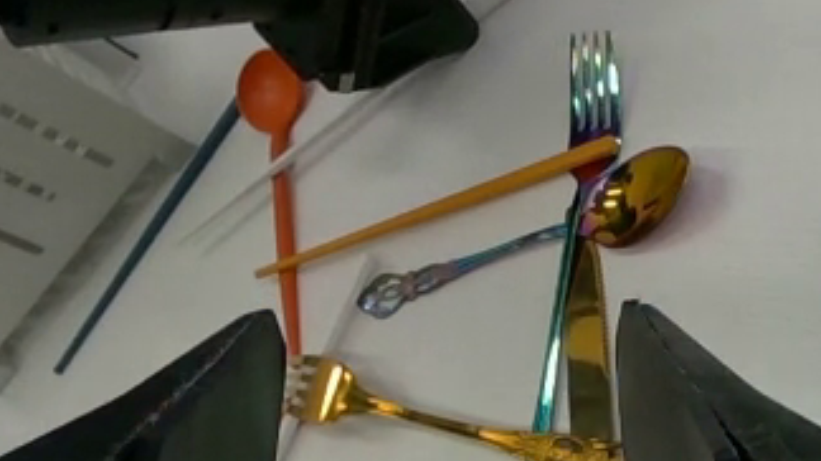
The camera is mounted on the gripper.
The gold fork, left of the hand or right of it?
Left.
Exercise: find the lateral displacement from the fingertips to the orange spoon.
10.3 centimetres to the left.
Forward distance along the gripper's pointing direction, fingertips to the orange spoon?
29.0 centimetres.
